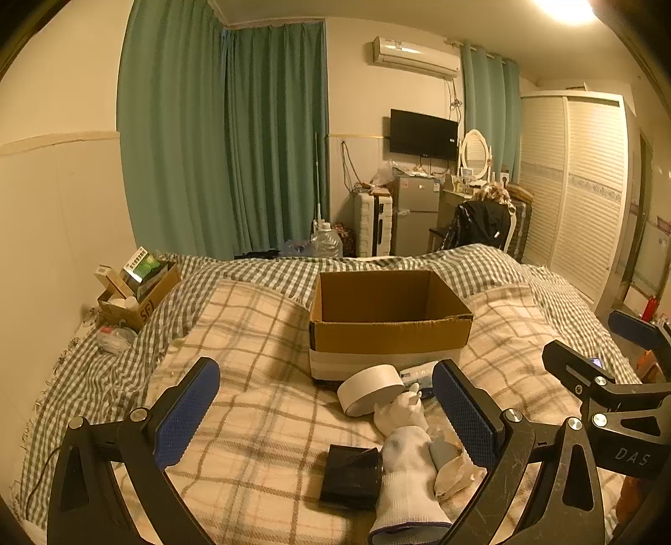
How far back from the lens is the spot at pixel (388, 244)?
Along the camera's viewing axis, the spot at pixel (388, 244) is 7.0 ft out.
How far is the spot at pixel (250, 113) from where the picture was taken?
The range from the camera to the spot at pixel (250, 113) is 6.3 ft.
Give the depth of the spot at pixel (371, 250) relative to the camera.
In camera coordinates, the spot at pixel (371, 250) has a depth of 7.1 ft.
Farther one, the spot at pixel (314, 68) or the spot at pixel (414, 494)?
Of the spot at pixel (314, 68) and the spot at pixel (414, 494), the more distant from the viewpoint is the spot at pixel (314, 68).
What's the spatial distance between the spot at pixel (414, 494) and the spot at pixel (493, 117)?
The spot at pixel (414, 494) and the spot at pixel (493, 117) are 10.5 ft apart.
camera to the spot at pixel (446, 101) distance pls
The distance between the lens and the spot at pixel (446, 101) is 6.3 ft.
What distance is the spot at pixel (493, 117) from the camera at?
From where the picture was taken, the spot at pixel (493, 117) is about 6.3 ft away.
